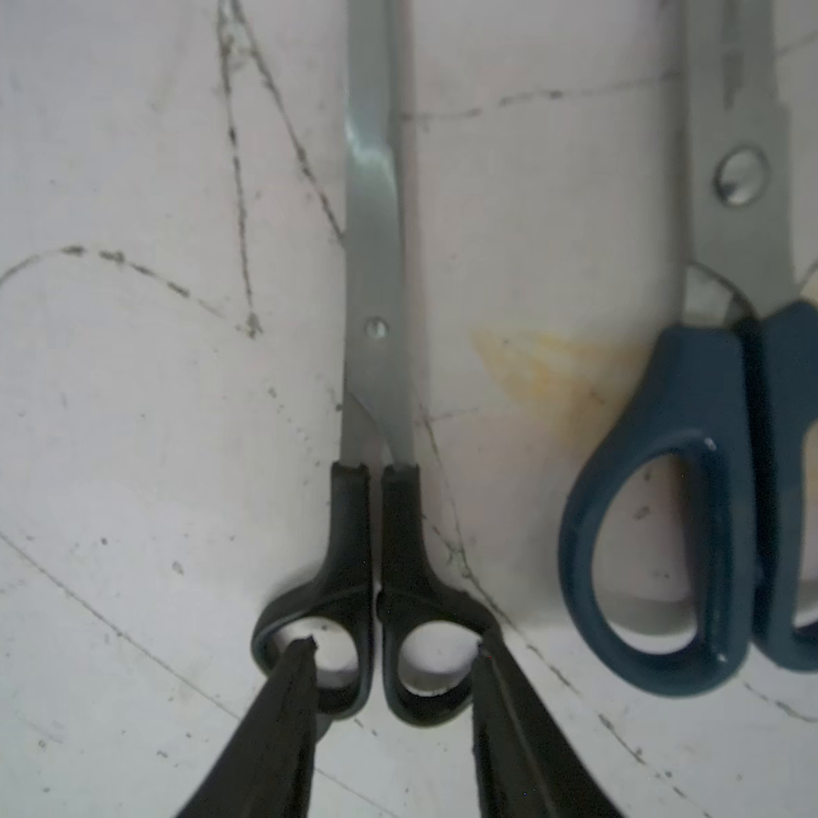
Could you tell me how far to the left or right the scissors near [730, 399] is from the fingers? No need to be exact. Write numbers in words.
Right by six centimetres
